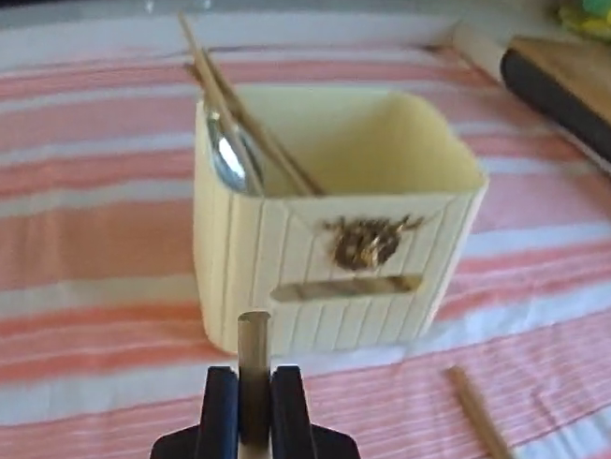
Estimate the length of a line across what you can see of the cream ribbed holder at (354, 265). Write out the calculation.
Actual size ≈ 17.9 cm
Edge pixels: (340, 87), (340, 349)
Size in pixels = 349 - 87 = 262 px
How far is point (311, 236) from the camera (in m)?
0.302
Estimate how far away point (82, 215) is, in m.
0.448
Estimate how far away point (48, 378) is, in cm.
33.1
